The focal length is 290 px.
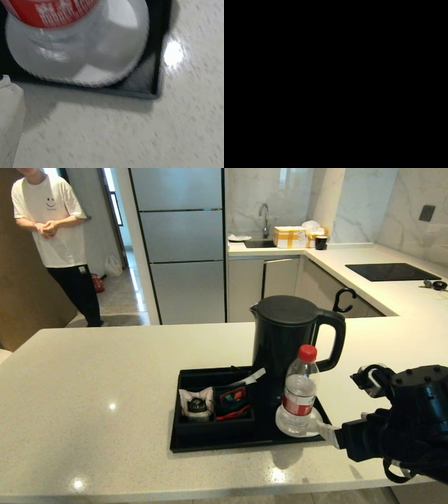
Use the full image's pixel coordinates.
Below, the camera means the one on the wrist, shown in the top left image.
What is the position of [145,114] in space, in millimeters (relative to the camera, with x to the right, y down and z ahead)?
(25, 23, 214)

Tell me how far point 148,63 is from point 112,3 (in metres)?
0.05

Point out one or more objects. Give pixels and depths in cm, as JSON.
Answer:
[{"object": "white coaster", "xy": [124, 42], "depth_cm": 21.3}]

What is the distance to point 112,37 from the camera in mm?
214

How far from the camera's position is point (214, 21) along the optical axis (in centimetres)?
23.0

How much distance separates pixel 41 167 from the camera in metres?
0.20

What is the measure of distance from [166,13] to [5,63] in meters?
0.13

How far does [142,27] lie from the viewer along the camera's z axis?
21.3 cm

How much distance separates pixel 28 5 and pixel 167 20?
0.12 m

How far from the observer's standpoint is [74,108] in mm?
215

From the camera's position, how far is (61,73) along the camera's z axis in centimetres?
20.8

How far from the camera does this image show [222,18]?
231 millimetres

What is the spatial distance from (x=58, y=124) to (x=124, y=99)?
0.174 ft

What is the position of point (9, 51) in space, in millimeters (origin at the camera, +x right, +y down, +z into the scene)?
(-80, -25, 223)

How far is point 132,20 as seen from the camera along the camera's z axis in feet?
0.71
